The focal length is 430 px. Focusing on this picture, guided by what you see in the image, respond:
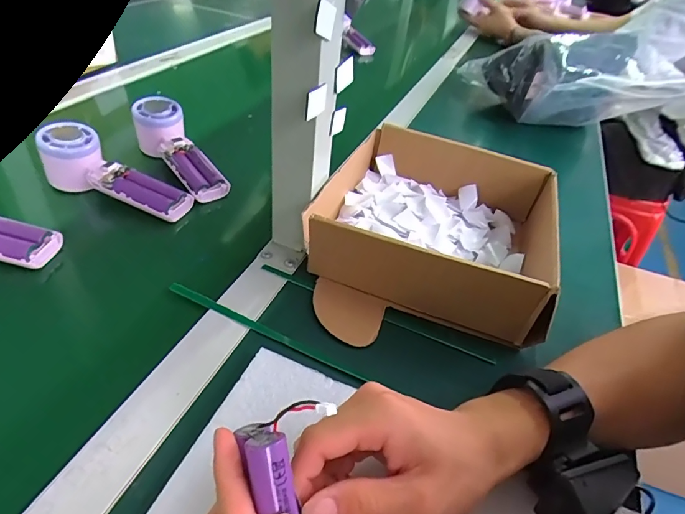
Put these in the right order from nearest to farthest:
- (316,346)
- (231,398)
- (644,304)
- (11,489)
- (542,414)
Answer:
(542,414) → (231,398) → (316,346) → (11,489) → (644,304)

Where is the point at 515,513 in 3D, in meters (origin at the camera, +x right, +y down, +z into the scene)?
(0.105, 0.156, 0.259)

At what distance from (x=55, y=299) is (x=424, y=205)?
650 mm

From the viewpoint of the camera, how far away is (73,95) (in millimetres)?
670

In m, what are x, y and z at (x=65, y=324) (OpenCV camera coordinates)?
(-0.483, 0.118, 0.743)

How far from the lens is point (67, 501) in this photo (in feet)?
0.811

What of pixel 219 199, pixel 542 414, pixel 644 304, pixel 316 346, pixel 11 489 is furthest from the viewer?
pixel 644 304

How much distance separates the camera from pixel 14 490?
0.667 meters

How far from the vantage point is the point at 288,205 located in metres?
0.393

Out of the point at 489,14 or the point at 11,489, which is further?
the point at 489,14

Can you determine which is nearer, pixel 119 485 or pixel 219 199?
pixel 119 485

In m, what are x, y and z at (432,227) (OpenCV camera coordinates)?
(0.091, -0.030, 0.429)

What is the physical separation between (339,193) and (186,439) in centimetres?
26.3

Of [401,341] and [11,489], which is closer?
[401,341]

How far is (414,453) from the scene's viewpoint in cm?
20.8

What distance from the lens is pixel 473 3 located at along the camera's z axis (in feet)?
3.738

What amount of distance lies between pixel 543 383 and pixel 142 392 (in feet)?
0.873

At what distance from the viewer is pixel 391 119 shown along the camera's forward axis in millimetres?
1299

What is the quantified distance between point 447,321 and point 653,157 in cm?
108.7

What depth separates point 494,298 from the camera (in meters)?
0.339

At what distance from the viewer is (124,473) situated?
262 mm

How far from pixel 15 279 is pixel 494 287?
41.8 centimetres

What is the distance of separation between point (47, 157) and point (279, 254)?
26.1 cm
